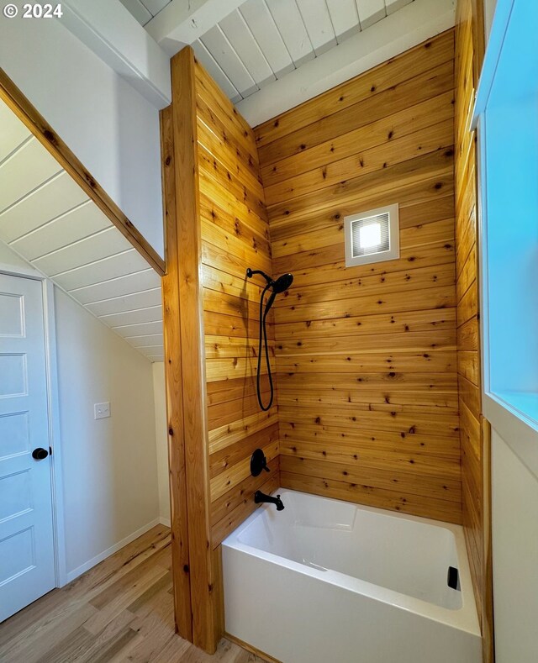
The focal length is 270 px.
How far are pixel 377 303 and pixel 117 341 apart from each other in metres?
1.96

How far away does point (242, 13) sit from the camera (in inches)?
51.4

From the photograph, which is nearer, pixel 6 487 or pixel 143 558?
pixel 6 487

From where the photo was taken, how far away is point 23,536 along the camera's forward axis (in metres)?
1.65

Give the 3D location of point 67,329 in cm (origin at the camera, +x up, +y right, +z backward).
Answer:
(1, -140, -192)

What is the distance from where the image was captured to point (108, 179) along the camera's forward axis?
1.21 meters

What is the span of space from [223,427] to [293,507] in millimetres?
875

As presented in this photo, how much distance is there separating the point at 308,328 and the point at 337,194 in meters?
0.87

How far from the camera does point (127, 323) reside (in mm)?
2016

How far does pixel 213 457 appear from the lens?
55.0 inches

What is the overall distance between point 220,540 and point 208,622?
1.10 feet

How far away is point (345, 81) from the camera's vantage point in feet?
5.14

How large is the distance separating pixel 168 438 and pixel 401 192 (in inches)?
73.3

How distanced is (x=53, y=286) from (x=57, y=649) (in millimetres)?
1990

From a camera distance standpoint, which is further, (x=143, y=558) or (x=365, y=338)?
(x=143, y=558)

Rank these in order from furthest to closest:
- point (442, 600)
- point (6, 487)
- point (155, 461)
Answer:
point (155, 461) > point (6, 487) > point (442, 600)

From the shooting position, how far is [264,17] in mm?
1320

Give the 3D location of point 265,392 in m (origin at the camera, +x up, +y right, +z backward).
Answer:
(-0.41, -0.03, -1.87)

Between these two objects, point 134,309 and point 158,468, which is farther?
point 158,468

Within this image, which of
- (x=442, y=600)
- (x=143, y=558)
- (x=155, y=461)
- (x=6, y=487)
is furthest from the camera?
(x=155, y=461)

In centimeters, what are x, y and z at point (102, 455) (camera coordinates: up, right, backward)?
(-94, -125, -207)

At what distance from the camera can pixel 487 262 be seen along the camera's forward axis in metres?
0.79

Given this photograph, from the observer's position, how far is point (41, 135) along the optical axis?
1018 millimetres
